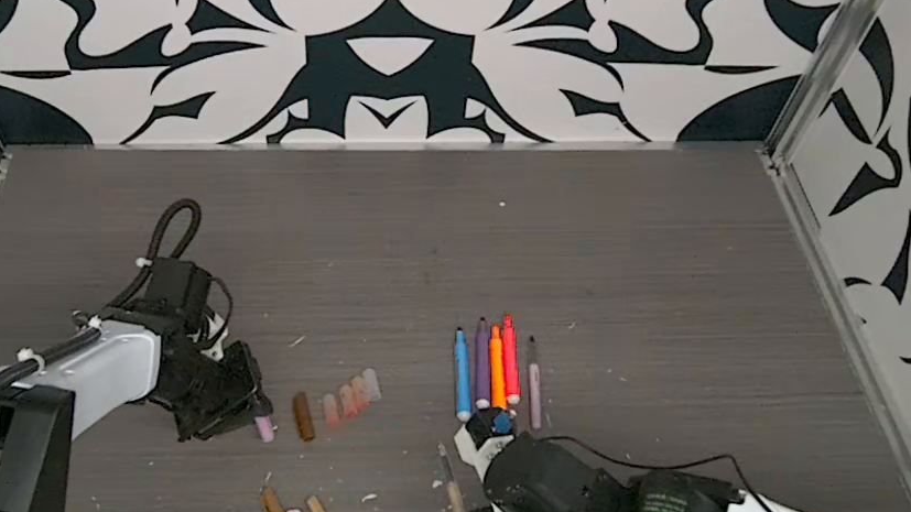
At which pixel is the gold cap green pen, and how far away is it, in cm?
(274, 511), 88.4 cm
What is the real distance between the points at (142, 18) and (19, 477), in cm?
75.8
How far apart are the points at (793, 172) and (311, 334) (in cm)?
79.2
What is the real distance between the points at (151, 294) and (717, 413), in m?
0.673
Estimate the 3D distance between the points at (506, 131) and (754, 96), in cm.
35.6
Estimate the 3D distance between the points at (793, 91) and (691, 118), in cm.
14.1
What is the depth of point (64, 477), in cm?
52.3
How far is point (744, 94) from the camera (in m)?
1.206
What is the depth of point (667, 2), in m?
1.094
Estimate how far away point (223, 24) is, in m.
1.116
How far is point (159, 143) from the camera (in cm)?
125.8
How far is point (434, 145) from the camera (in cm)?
128.1
